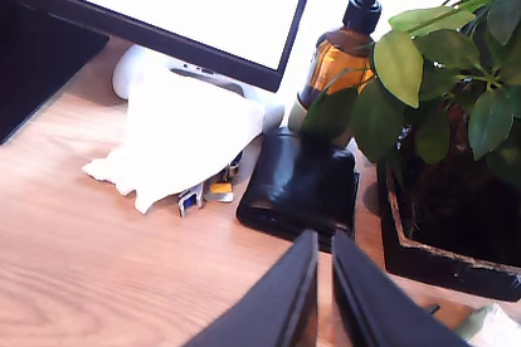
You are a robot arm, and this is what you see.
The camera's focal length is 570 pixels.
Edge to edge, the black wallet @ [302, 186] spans 88 mm.
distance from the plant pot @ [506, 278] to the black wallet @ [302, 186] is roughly 175 mm
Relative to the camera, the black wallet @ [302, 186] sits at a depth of 472 mm.
